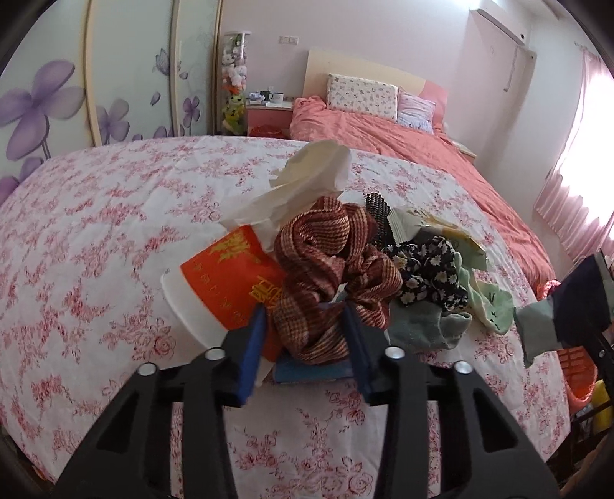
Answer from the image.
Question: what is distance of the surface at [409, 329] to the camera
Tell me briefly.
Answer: About 15.7 cm.

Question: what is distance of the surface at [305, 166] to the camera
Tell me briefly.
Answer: About 16.1 cm.

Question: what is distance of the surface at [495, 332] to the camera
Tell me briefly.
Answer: About 17.1 cm.

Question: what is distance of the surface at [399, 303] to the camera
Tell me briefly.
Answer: About 17.3 cm.

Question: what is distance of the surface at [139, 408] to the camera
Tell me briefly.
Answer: About 4.4 cm.

